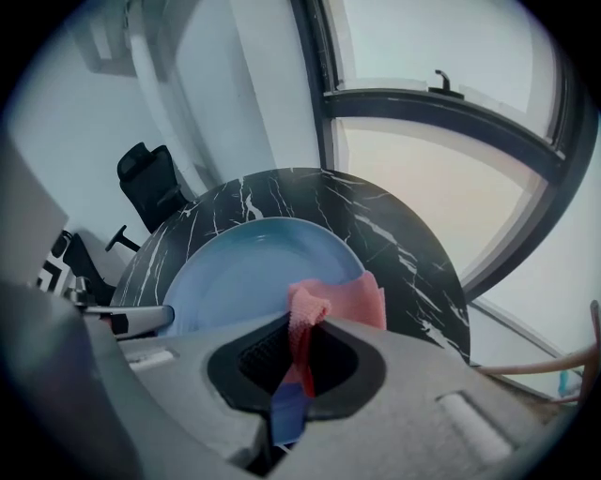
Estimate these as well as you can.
**is point <203, 262> behind point <196, 148> depth-wise
A: No
B: Yes**
A

**What is the distance between the camera and point <337, 271>?
A: 15.8 cm
B: 9.4 cm**
A

**What is the depth value of point <397, 127>?
A: 83.1 cm
B: 55.7 cm
C: 37.3 cm**
C

**how far point <259, 293> from point <397, 127>
A: 14.5 cm
B: 65.6 cm
C: 139.5 cm
D: 30.8 cm**
B

**Depth comparison between point <194, 223> and point <259, 293>: which is farther?
A: point <259, 293>
B: point <194, 223>**
B

**Depth estimate for point <414, 303>, please.
A: 11.8 cm
B: 21.4 cm
C: 38.7 cm
D: 6.5 cm**
A

